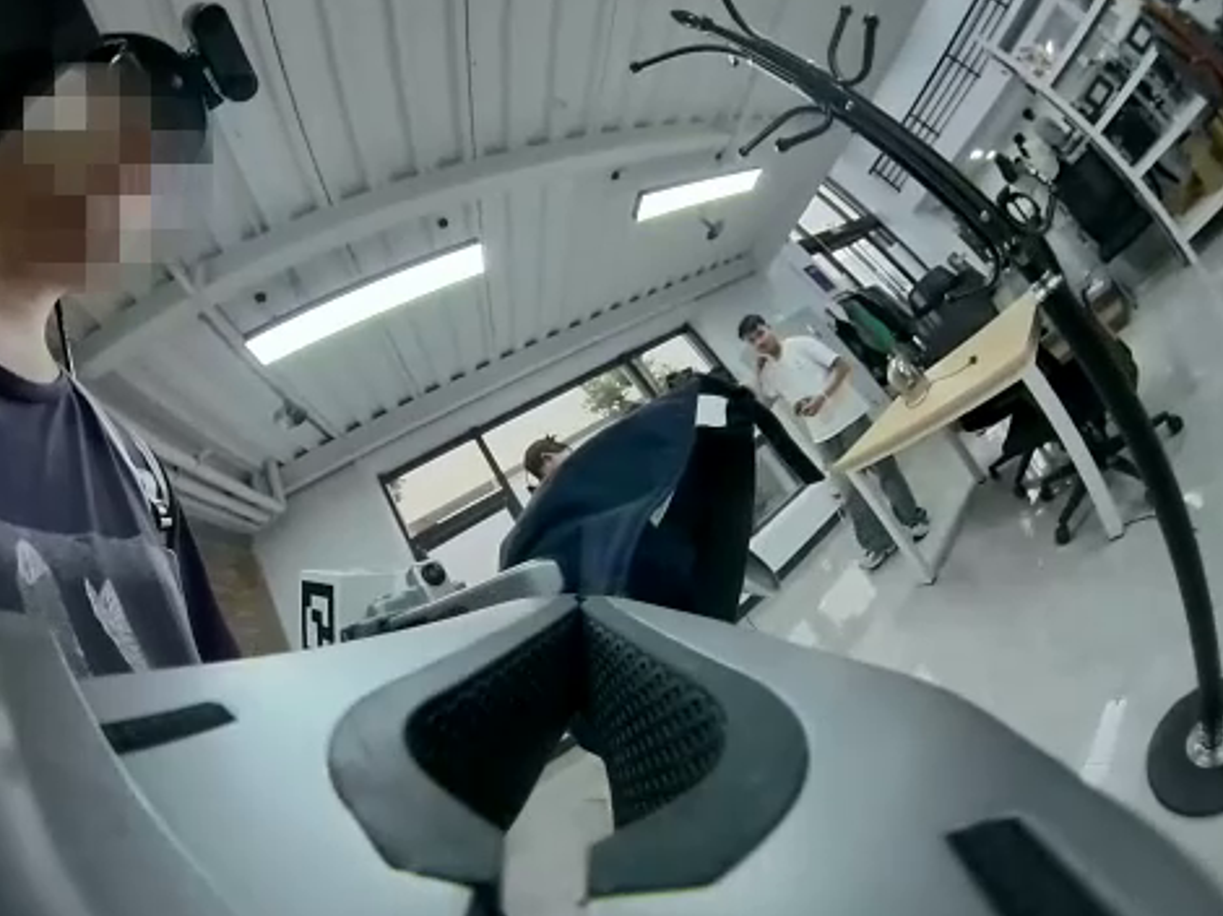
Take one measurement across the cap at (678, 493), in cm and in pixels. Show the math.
True size ~ 12.0 cm
Endpoints: (556, 464), (754, 511)
Size in pixels = sqrt((754 - 556)**2 + (511 - 464)**2) = 204 px
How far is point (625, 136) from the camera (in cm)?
210.8
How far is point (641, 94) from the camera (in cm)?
198.2
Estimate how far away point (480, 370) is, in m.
3.59
